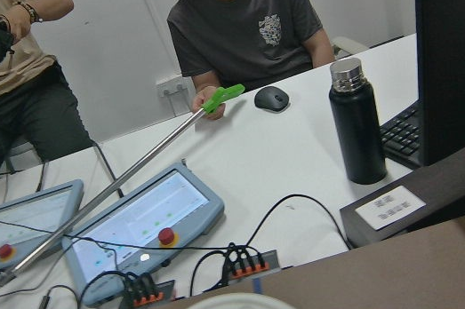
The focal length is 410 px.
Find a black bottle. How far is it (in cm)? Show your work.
Pixel: (353, 102)
Edge pixels: (336, 126), (377, 117)
Size in the image = √((377 − 336)² + (126 − 117)²) = 42 px
Real size ≈ 6.4 cm
Distance from the camera = focal length × real size / size in the image = 410 × 6.4 / 42 = 62.5 cm
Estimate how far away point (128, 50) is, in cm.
238.5
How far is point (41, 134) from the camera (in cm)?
148.5
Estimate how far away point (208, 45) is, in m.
1.360
